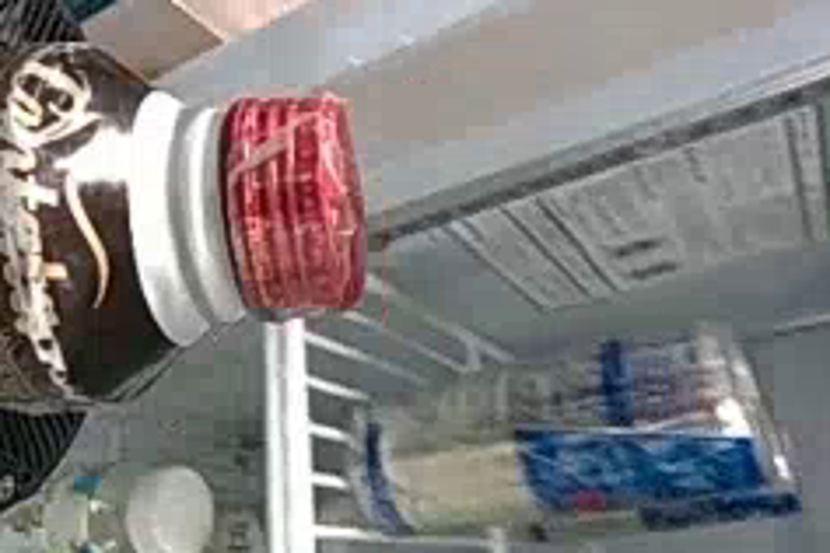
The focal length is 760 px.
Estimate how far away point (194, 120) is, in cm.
13.1
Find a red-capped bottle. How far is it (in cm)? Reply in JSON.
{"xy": [1, 222], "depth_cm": 11.1}
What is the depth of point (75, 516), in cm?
33.4
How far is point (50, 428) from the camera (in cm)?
16.2
